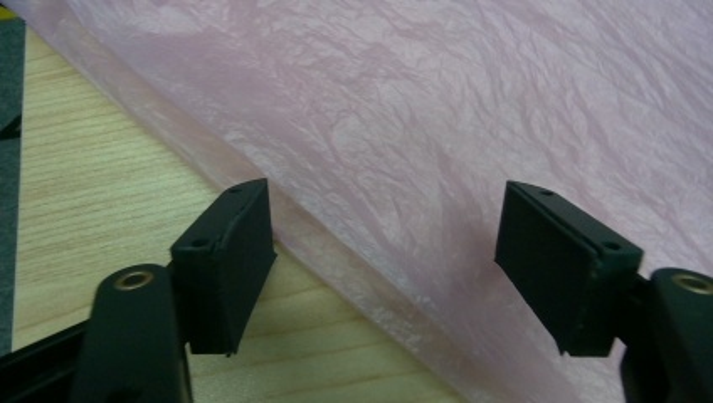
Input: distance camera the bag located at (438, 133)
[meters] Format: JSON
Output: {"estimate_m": 0.138}
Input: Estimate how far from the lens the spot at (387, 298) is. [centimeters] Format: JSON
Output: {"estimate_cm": 11.8}
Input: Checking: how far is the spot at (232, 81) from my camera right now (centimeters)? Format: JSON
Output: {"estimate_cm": 13.9}
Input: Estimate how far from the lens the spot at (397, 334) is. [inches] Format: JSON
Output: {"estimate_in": 4.5}
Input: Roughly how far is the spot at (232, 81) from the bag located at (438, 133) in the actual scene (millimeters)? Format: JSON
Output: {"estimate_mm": 81}
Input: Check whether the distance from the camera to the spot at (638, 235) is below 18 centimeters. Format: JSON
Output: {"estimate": true}
